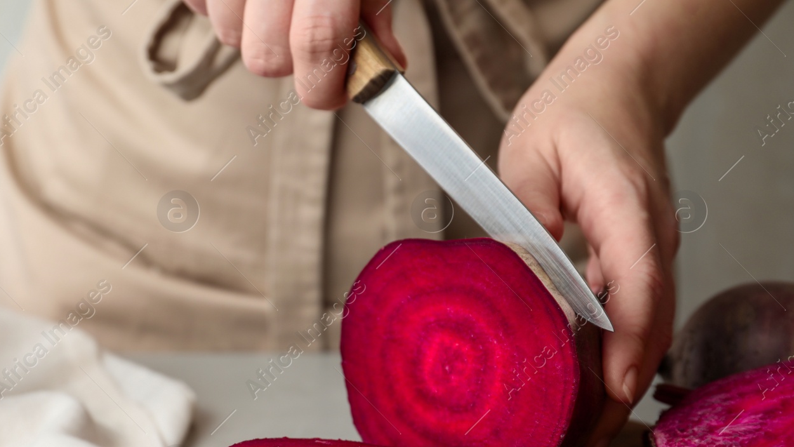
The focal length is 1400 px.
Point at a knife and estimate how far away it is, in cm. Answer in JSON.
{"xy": [460, 169], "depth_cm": 44.3}
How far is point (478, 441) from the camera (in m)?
0.431
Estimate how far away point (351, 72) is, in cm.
45.6
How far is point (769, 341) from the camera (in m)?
0.492
